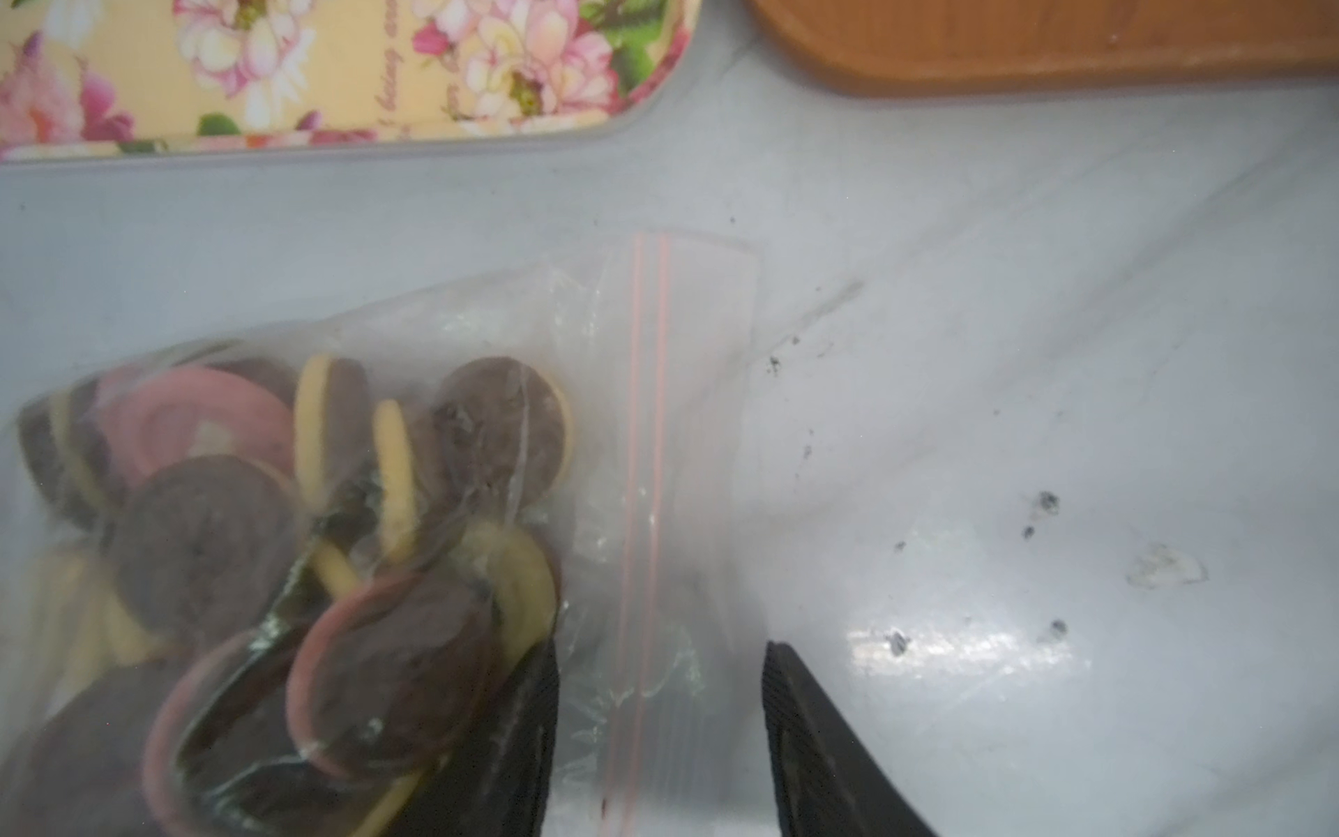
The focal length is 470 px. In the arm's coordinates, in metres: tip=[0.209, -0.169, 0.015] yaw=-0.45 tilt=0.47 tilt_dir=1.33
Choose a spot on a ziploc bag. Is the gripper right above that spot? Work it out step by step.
Ziploc bag: pixel (369, 521)
Spot straight below the gripper: (667, 655)
Error right in the picture ≈ -0.051 m
Error up in the picture ≈ 0.032 m
Picture right, in the arm's axes = (cos(yaw), sin(yaw)) = (cos(-0.45), sin(-0.45)) = (0.900, -0.435)
Picture up, in the arm's axes = (-sin(yaw), cos(yaw)) = (0.435, 0.900)
Move = error right × picture right + error up × picture up = -0.051 × (0.900, -0.435) + 0.032 × (0.435, 0.900) = (-0.032, 0.051) m
Target = tip + move = (0.209, -0.169) + (-0.032, 0.051) = (0.177, -0.118) m
Length of the move = √((-0.032)² + 0.051²) = 0.060 m
Lined up (within 0.02 m)? 0.060 ≥ 0.02, so no
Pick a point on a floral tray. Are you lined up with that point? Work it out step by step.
Floral tray: pixel (127, 77)
Spot straight below the gripper: (667, 655)
Error right in the picture ≈ -0.129 m
Error up in the picture ≈ 0.125 m
Picture right, in the arm's axes = (cos(yaw), sin(yaw)) = (cos(-0.45), sin(-0.45)) = (0.900, -0.435)
Picture up, in the arm's axes = (-sin(yaw), cos(yaw)) = (0.435, 0.900)
Move = error right × picture right + error up × picture up = -0.129 × (0.900, -0.435) + 0.125 × (0.435, 0.900) = (-0.062, 0.169) m
Target = tip + move = (0.209, -0.169) + (-0.062, 0.169) = (0.147, 0.000) m
Length of the move = √((-0.062)² + 0.169²) = 0.180 m
Lined up (within 0.02 m)? 0.180 ≥ 0.02, so no
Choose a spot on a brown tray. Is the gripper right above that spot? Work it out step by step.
Brown tray: pixel (932, 36)
Spot straight below the gripper: (667, 655)
Error right in the picture ≈ 0.052 m
Error up in the picture ≈ 0.117 m
Picture right, in the arm's axes = (cos(yaw), sin(yaw)) = (cos(-0.45), sin(-0.45)) = (0.900, -0.435)
Picture up, in the arm's axes = (-sin(yaw), cos(yaw)) = (0.435, 0.900)
Move = error right × picture right + error up × picture up = 0.052 × (0.900, -0.435) + 0.117 × (0.435, 0.900) = (0.098, 0.083) m
Target = tip + move = (0.209, -0.169) + (0.098, 0.083) = (0.307, -0.086) m
Length of the move = √(0.098² + 0.083²) = 0.128 m
Lined up (within 0.02 m)? 0.128 ≥ 0.02, so no
